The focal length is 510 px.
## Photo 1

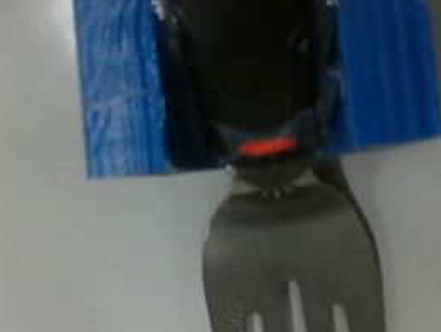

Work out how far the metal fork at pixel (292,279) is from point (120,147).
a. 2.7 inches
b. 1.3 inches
a
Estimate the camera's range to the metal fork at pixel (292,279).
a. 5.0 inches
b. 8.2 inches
a
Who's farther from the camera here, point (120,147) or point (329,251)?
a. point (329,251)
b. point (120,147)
a
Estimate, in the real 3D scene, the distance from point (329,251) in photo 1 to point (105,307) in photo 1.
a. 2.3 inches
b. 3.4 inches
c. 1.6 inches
a
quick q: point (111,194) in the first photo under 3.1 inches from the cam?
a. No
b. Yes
a
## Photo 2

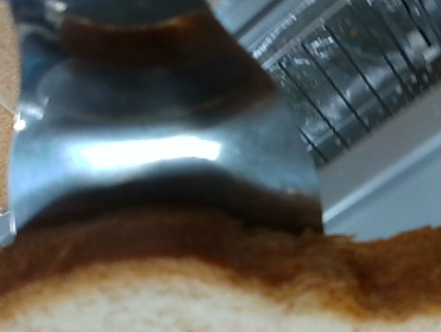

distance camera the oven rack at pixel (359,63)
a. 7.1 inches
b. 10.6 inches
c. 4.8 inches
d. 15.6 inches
d
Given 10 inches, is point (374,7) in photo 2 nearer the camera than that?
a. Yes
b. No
b
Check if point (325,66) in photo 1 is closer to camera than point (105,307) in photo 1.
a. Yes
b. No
a
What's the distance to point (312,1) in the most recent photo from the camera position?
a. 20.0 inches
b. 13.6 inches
b
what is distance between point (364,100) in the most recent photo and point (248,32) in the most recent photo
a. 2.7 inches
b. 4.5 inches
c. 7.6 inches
b
